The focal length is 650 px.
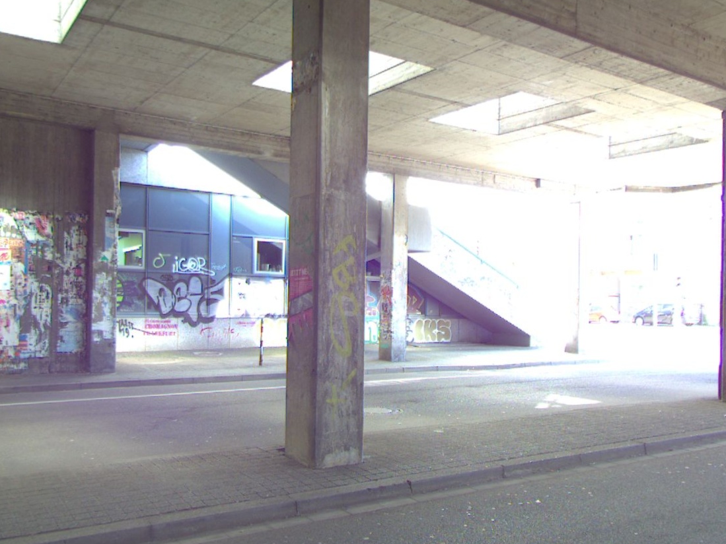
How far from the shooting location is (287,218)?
553cm

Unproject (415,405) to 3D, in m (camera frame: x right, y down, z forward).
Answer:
(0.71, 1.76, 8.89)

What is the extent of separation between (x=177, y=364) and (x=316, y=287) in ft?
28.5

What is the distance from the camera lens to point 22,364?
1133 cm

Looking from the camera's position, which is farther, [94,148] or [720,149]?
[94,148]

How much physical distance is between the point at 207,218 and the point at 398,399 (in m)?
9.49

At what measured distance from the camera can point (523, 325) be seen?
21513 mm

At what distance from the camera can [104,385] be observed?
10404 mm

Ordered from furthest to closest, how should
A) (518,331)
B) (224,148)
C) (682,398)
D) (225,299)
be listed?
1. (518,331)
2. (225,299)
3. (224,148)
4. (682,398)

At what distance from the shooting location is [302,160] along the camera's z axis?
17.7ft

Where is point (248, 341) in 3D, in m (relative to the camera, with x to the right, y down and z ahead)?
(-3.18, 1.86, 17.72)

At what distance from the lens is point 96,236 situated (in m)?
12.0

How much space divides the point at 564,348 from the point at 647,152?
6.20 metres

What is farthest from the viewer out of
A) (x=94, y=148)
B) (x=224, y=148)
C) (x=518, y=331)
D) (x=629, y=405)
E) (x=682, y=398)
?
(x=518, y=331)

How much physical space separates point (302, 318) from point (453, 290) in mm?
15412

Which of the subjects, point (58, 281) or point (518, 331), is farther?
point (518, 331)

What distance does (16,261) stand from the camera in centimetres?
1131

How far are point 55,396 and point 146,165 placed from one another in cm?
821

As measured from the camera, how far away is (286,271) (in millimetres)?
5503

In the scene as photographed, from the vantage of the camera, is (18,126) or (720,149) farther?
(18,126)

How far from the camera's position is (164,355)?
572 inches

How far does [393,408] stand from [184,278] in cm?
977

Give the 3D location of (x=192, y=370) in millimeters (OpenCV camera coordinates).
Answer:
(-3242, 1786, 12060)
